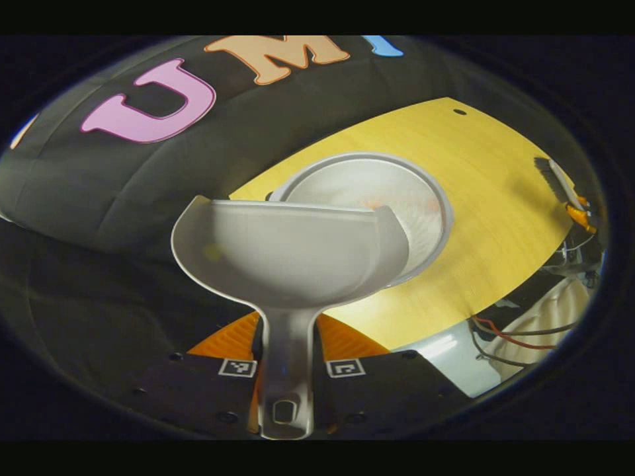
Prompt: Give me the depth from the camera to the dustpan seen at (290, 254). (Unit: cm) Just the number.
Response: 18

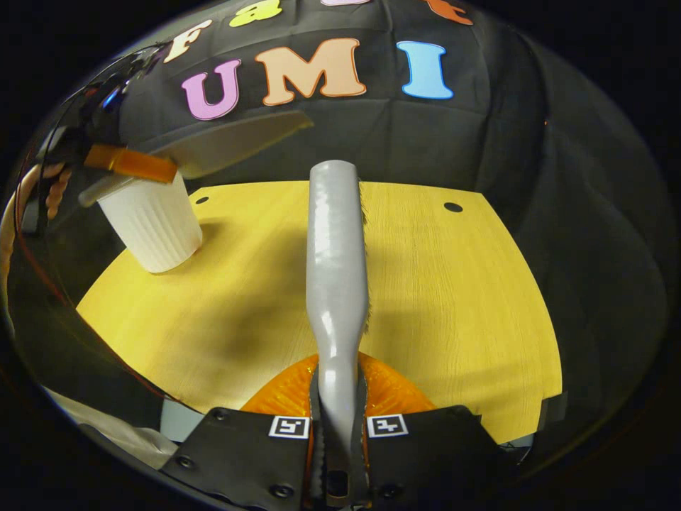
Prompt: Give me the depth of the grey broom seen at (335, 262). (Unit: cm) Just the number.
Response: 12

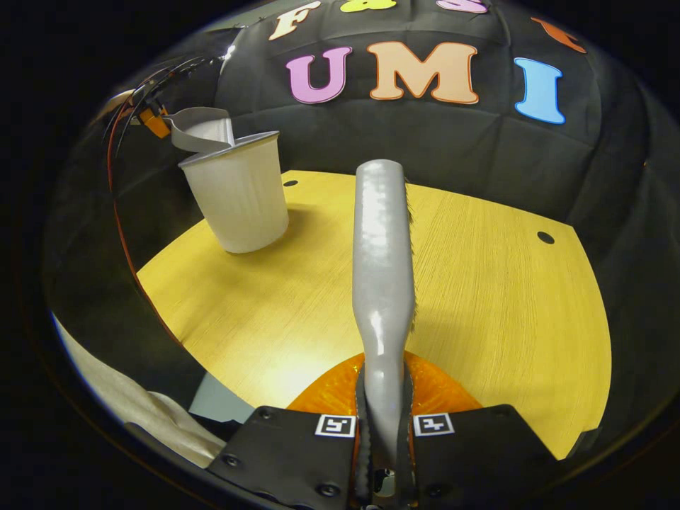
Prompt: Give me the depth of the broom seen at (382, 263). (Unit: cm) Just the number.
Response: 11

